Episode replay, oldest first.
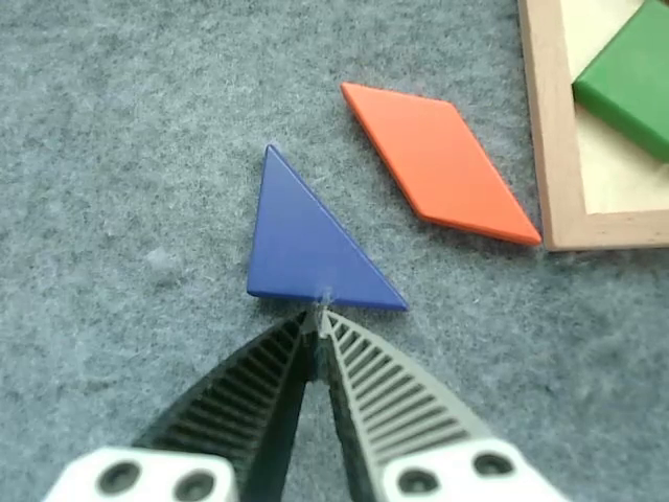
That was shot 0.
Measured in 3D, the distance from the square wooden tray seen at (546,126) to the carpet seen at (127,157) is 13.0 centimetres.
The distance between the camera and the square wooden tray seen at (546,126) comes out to 13.3 centimetres.
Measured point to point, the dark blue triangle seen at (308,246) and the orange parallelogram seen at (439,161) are 4.4 centimetres apart.
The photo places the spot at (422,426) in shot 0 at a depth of 8.4 centimetres.
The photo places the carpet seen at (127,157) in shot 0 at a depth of 15.6 centimetres.
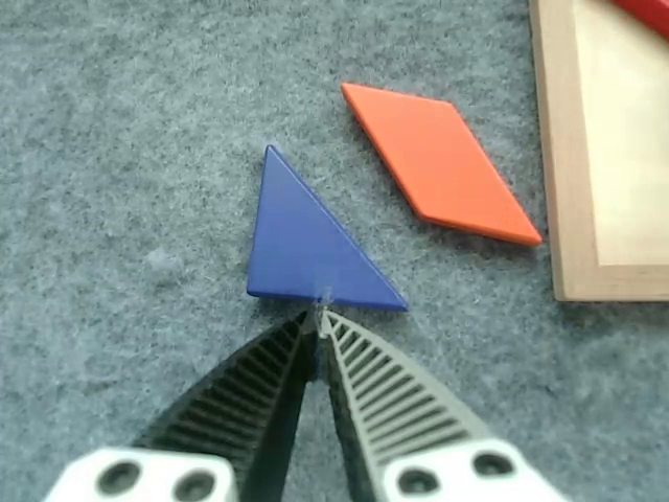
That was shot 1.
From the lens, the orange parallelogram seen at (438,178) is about 13.3 centimetres away.
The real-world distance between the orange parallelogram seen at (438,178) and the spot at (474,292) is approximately 3.4 centimetres.
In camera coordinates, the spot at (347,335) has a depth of 11.4 centimetres.
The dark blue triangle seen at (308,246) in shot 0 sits 13.4 centimetres from the camera.
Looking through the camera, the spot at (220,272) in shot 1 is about 14.6 centimetres away.
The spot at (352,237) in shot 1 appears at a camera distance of 14.3 centimetres.
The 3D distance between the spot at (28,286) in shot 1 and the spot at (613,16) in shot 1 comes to 20.0 centimetres.
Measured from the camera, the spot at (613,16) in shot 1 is 14.2 centimetres away.
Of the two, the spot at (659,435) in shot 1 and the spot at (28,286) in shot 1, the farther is the spot at (28,286) in shot 1.
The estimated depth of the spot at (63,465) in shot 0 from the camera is 14.0 centimetres.
